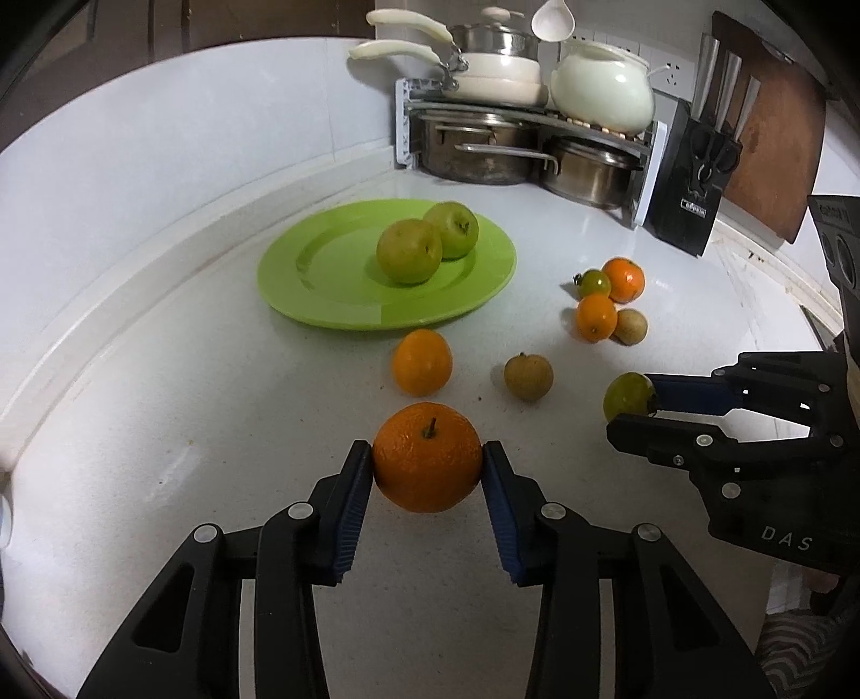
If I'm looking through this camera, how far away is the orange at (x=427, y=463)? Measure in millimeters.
101 millimeters
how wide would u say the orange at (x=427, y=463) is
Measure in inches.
1.5 inches
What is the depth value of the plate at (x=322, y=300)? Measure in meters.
0.221 meters
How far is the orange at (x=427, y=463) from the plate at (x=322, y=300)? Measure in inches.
6.3 inches
